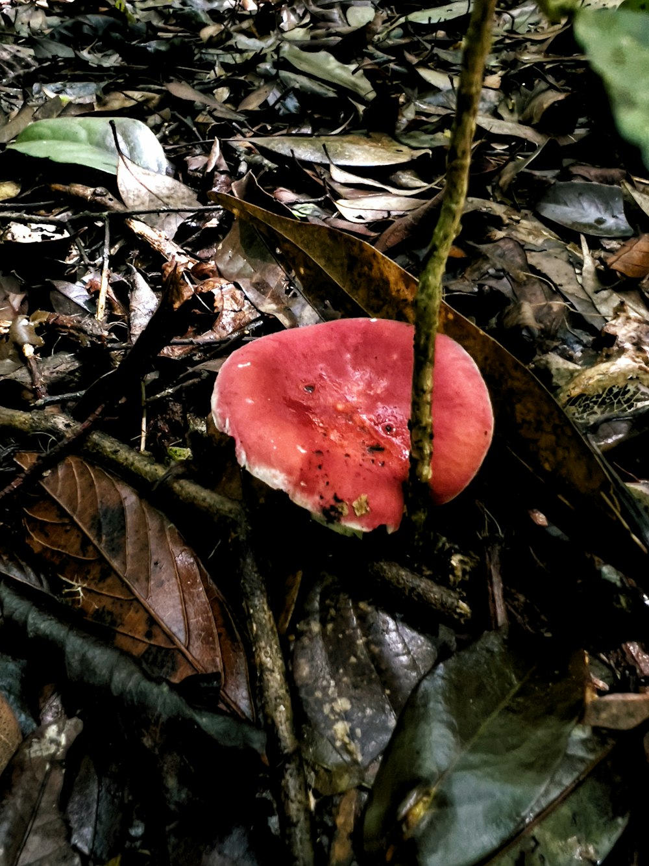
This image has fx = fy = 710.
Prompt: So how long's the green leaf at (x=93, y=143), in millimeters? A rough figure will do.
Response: 73 millimetres.

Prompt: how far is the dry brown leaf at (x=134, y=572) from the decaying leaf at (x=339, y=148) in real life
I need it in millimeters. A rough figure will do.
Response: 254 millimetres.

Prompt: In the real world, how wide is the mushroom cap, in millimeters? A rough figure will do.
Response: 77 millimetres.

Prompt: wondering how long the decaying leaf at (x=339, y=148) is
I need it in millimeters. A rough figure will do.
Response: 90 millimetres.

